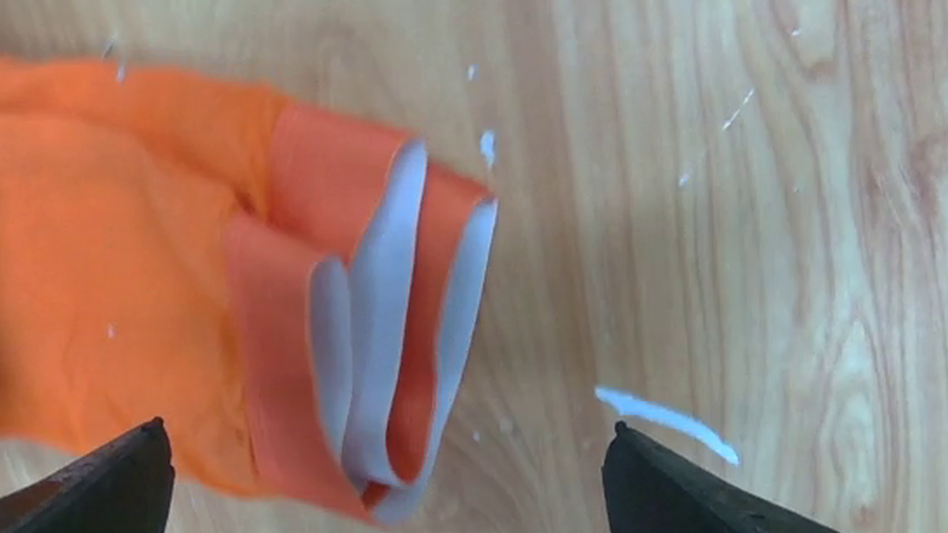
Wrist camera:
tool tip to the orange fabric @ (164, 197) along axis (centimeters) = 4.6
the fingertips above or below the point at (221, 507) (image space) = above
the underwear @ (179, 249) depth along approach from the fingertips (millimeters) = 41
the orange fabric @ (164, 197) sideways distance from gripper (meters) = left by 0.048
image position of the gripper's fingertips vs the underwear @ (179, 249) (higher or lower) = lower
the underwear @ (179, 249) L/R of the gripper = left
